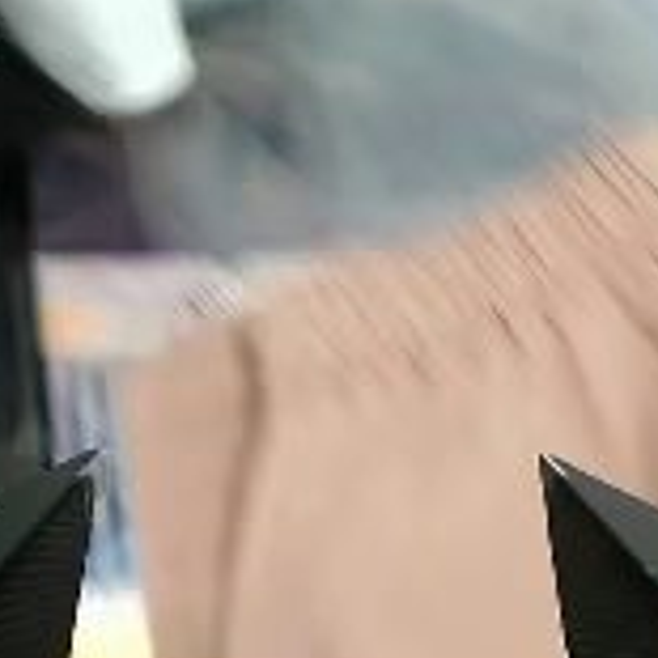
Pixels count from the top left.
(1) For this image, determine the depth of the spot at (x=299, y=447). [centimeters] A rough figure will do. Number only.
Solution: 39
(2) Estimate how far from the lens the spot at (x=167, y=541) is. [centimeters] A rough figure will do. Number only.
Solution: 38
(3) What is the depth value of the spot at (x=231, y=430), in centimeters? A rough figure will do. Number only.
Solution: 40
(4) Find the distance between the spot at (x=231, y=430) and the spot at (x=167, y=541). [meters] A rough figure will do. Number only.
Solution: 0.05
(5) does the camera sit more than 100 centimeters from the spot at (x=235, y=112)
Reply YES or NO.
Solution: NO.
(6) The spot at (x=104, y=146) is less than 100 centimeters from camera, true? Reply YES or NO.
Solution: YES.
